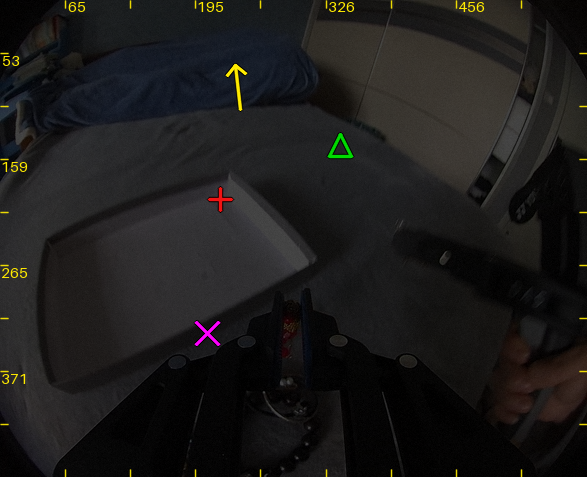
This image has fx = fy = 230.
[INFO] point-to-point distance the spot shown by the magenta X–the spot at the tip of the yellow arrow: 1000mm
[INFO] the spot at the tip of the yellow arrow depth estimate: 712mm
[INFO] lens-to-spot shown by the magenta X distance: 165mm
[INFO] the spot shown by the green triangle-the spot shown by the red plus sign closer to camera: The spot shown by the red plus sign
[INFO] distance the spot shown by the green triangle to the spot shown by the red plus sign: 432mm
